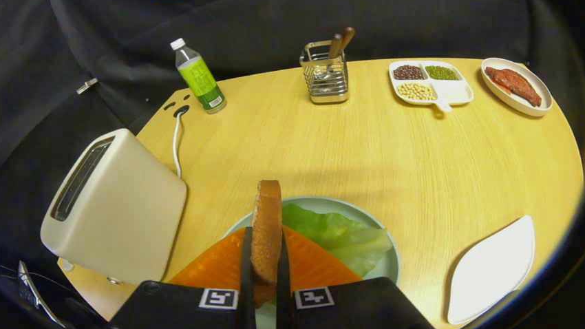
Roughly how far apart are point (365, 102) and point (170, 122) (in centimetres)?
50.5

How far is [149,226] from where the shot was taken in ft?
0.772

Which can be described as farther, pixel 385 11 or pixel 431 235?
pixel 385 11

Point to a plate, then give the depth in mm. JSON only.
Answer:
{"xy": [391, 269], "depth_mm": 185}

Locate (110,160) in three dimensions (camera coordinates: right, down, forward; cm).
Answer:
(-20.6, 0.2, 19.7)

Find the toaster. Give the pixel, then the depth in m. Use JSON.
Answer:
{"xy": [116, 207], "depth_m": 0.194}

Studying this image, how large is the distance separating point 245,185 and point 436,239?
10.69 inches

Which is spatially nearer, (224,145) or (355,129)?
(355,129)

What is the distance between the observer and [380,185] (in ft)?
0.897

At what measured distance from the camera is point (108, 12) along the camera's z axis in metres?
0.407

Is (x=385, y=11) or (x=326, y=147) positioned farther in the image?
(x=385, y=11)

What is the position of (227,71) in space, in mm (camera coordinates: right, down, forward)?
(-198, -331, 623)

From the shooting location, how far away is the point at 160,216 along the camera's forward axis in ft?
0.845

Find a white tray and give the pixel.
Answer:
(491, 269)

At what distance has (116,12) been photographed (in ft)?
1.365

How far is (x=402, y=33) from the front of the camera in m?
0.431

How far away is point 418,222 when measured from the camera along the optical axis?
22.3 cm

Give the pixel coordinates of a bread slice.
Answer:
(267, 231)

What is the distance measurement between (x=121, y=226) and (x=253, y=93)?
43.7 centimetres

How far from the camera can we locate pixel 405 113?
0.343m

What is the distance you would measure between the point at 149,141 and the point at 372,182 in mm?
544
